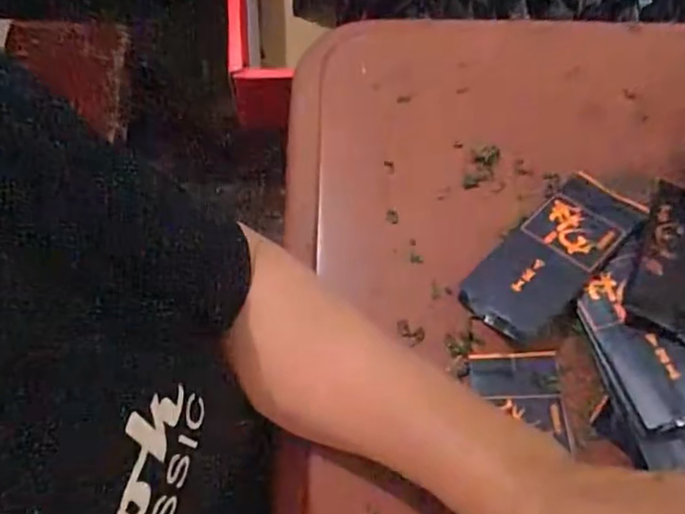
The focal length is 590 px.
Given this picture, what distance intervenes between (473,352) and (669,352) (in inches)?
4.23

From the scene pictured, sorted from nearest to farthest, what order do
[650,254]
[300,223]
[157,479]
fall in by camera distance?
1. [157,479]
2. [650,254]
3. [300,223]

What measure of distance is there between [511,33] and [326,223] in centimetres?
21.3

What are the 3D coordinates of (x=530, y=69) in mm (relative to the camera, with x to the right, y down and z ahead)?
(140, -140, 444)

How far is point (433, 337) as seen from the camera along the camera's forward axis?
1.212 feet

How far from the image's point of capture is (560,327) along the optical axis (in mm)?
364

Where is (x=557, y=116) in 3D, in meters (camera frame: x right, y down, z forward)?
(0.160, -0.105, 0.441)

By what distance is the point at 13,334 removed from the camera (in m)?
0.32

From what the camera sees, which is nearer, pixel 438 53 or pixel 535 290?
pixel 535 290

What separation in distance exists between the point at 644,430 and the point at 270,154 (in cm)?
28.8

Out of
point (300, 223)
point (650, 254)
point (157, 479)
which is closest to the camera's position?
point (157, 479)

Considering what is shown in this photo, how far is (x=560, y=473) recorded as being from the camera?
0.27 metres

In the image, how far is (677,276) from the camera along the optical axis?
13.73 inches

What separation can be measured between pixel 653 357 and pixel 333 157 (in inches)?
9.35

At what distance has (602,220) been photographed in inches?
15.22

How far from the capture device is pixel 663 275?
351mm

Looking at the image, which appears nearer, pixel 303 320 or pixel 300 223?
pixel 303 320

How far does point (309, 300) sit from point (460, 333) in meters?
0.10

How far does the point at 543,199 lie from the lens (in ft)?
1.31

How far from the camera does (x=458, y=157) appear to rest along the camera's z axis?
416 mm

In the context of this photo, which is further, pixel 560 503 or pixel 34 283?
pixel 34 283

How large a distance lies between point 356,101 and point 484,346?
0.20m

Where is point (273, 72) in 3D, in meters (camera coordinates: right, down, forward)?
(-0.061, -0.163, 0.522)
